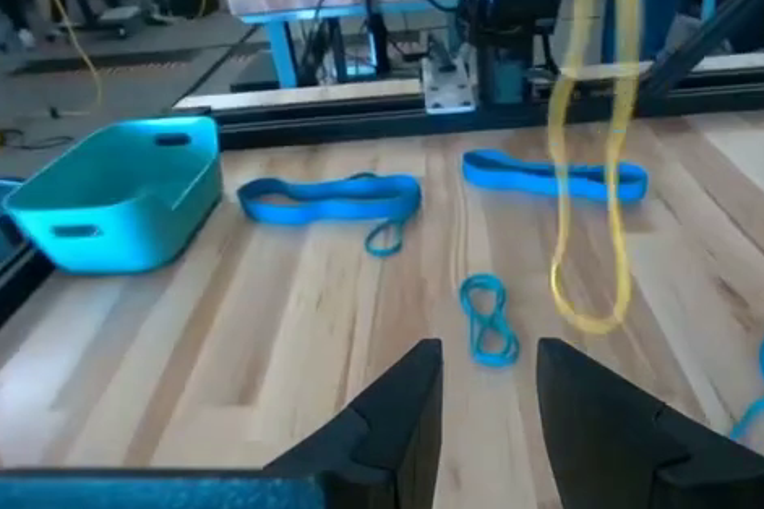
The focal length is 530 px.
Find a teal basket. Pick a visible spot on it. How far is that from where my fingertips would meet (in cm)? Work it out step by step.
Where the fingertips would meet: at (496, 365), depth: about 11.0 cm
Teal basket: at (111, 209), depth: about 32.9 cm
Forward = object depth - fingertip depth = 32.9 - 11.0 = 21.9 cm
Right of the fingertips: about -22.3 cm
Down from the fingertips: about -5.9 cm
Total distance = sqrt(forward^2 + right^2 + down^2) = sqrt(21.9^2 + (-22.3)^2 + (-5.9)^2) = 31.8 cm
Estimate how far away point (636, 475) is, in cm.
6.4
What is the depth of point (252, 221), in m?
0.418
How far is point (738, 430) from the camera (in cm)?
23.9
